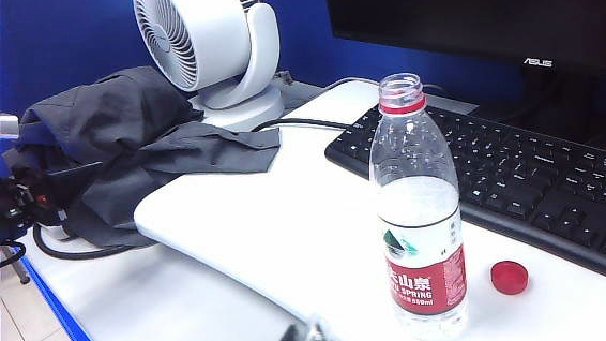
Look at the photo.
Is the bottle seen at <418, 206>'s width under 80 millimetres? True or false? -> True
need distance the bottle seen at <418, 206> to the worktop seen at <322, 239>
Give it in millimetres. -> 225 millimetres
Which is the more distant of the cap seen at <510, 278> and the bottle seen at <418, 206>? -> The cap
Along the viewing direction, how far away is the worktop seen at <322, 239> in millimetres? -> 537 millimetres
